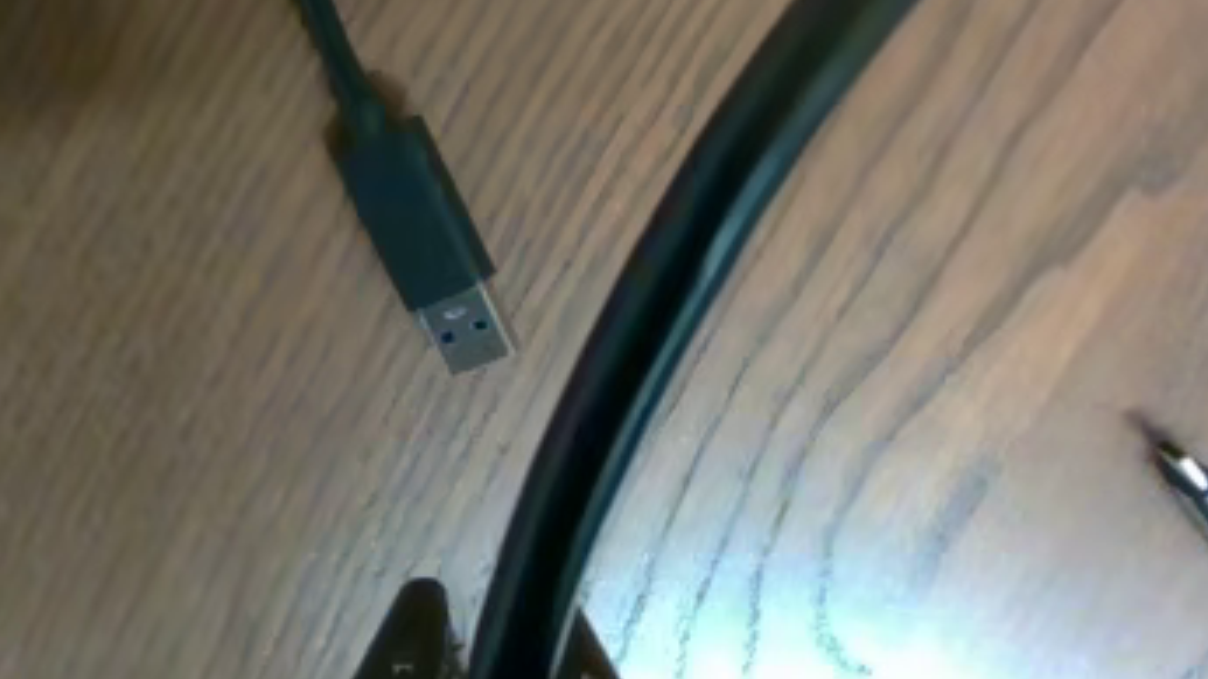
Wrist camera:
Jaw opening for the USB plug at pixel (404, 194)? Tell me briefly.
Looks like 16 mm.
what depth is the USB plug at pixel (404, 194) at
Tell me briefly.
180 mm, roughly.
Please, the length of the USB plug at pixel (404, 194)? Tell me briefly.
Around 42 mm long.
